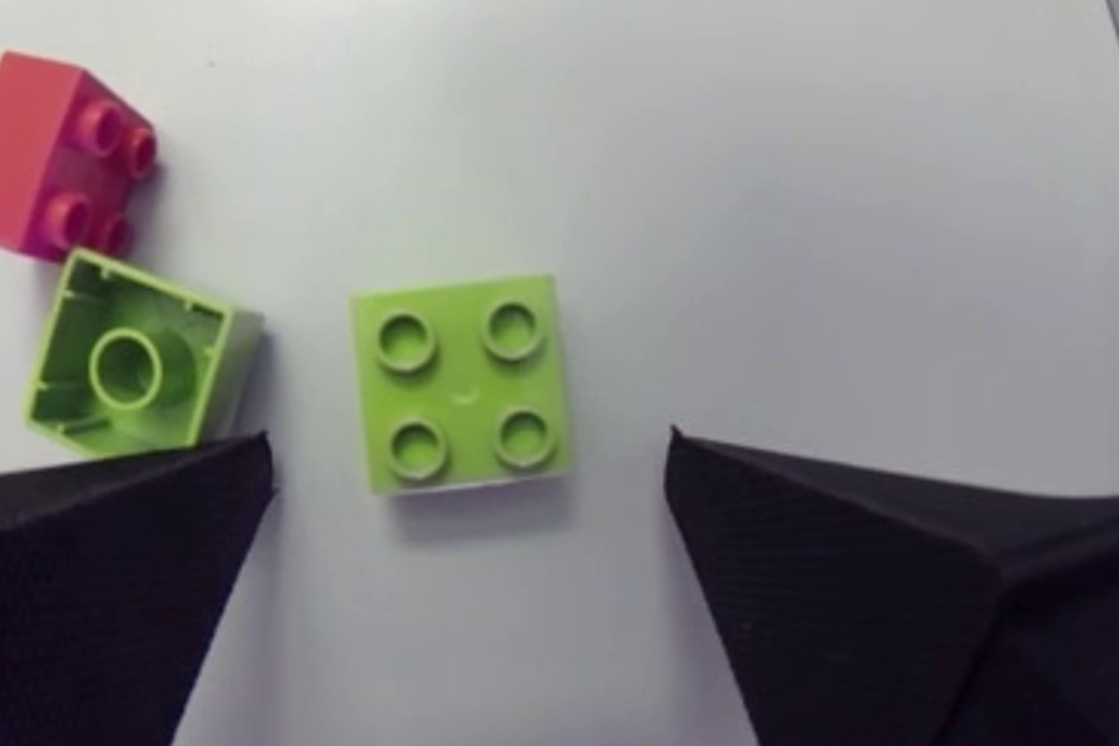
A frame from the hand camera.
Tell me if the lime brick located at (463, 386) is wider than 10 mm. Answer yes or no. Yes.
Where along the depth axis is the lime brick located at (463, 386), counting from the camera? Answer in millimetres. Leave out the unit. 104
